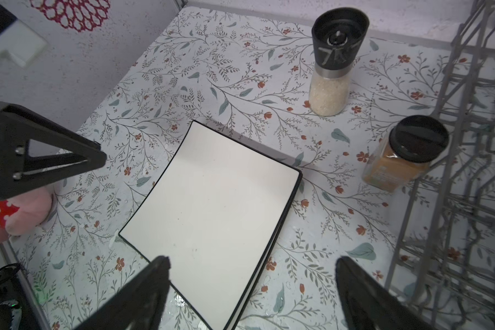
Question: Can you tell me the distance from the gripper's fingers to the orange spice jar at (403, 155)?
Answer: approximately 17.9cm

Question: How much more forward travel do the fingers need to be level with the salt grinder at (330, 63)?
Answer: approximately 19.4cm

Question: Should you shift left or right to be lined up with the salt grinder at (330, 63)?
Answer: right

